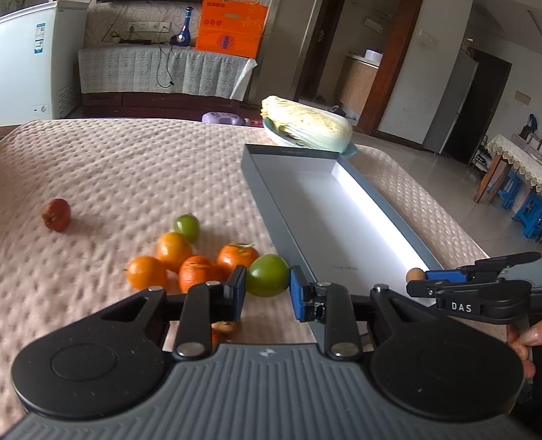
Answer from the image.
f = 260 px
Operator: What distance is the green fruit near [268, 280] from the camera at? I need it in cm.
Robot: 14.6 centimetres
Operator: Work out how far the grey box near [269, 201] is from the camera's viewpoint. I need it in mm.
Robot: 287 millimetres
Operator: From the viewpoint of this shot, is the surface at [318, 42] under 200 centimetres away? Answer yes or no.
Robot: No
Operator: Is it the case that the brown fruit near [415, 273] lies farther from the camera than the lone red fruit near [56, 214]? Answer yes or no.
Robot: Yes
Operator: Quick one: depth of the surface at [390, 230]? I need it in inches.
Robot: 13.1 inches
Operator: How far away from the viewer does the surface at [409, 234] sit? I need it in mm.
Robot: 304 millimetres
